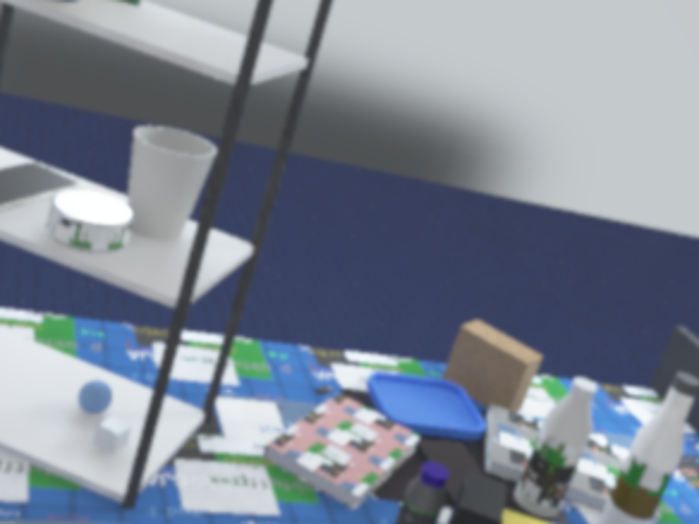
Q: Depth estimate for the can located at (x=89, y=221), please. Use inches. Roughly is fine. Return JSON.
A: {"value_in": 39}
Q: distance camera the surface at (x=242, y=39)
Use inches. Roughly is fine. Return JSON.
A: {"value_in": 41}
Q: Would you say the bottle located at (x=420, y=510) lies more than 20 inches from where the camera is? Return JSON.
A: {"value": true}
